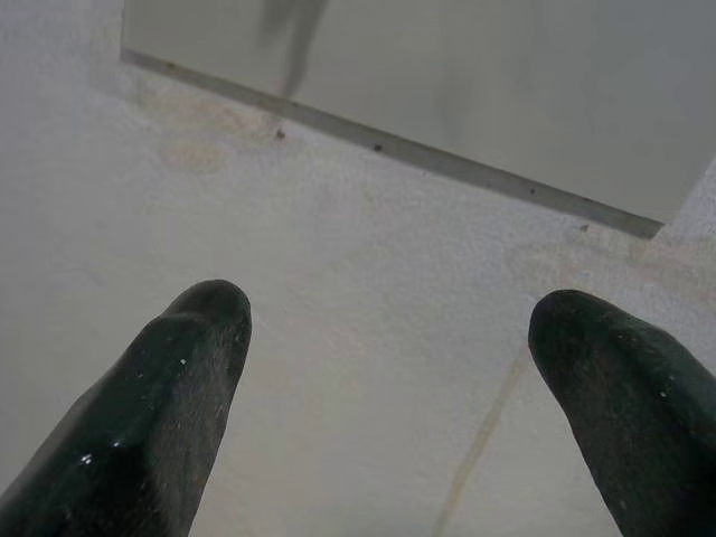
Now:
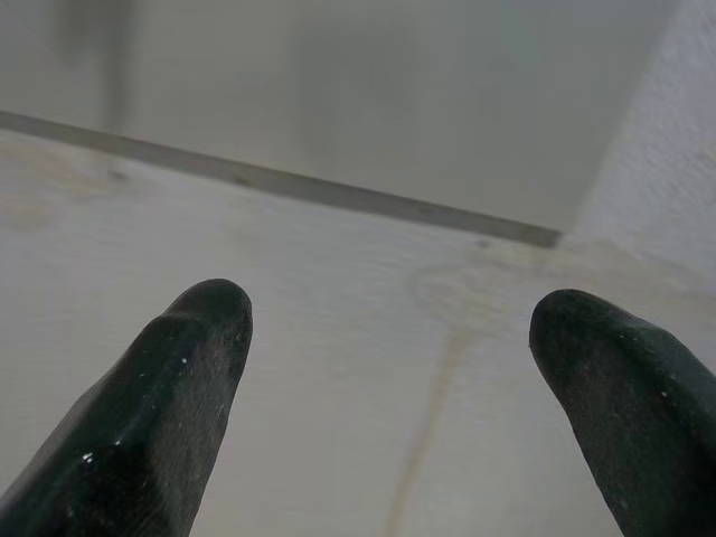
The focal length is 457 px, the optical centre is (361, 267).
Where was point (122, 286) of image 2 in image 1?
[260, 231]
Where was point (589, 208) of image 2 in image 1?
[690, 204]
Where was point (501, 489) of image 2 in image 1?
[566, 480]
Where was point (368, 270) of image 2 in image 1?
[474, 240]
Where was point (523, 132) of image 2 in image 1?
[635, 126]
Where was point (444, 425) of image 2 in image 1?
[520, 403]
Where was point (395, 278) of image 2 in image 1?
[497, 251]
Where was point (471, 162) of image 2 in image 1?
[583, 150]
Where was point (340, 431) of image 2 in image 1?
[421, 393]
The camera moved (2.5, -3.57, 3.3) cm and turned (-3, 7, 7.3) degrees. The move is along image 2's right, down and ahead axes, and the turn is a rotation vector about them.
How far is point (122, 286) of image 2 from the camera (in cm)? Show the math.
Match in image 1: (260, 231)
Lens distortion: small
With the camera's turn undone = (260, 231) rotated by (3, -7, -7.3) degrees = (193, 222)
Disparity in x = 193 - 122 = 71 px
Pixels from centre = 193 - 361 = -168 px
Depth = (focal length · move right - pixels from centre · move ahead) / disparity = (457 · 2.5 - (-168) · 3.3) / 71 = (1142.5 - (-554.4)) / 71 = 1696.9 / 71 = 23.9 cm
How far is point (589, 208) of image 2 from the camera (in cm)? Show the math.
Match in image 1: (690, 204)
Lens distortion: small
With the camera's turn undone = (690, 204) rotated by (3, -7, -7.3) degrees = (604, 150)
Disparity in y = 150 - 208 = -58 px
Pixels from centre = 150 - 267 = -117 px
Depth = (focal length · move down - pixels from centre · move ahead) / disparity = (457 · (-3.57) - (-117) · 3.3) / (-58) = (-1631.49 - (-386.1)) / (-58) = -1245.39 / (-58) = 21.5 cm
